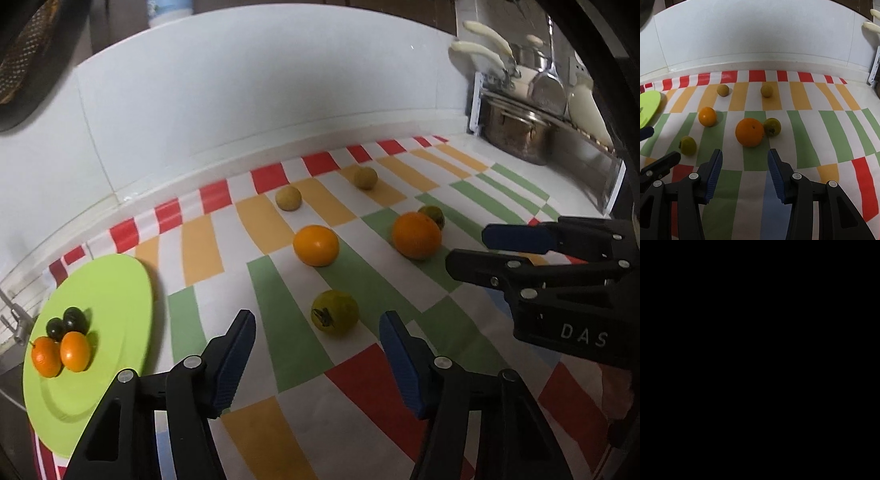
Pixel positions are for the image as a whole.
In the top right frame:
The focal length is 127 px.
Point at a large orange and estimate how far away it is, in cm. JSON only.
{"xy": [749, 132], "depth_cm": 16.3}
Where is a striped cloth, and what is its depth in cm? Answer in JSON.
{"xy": [835, 120], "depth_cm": 20.0}
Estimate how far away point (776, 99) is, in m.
0.256
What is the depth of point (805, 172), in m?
0.143
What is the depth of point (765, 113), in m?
0.230
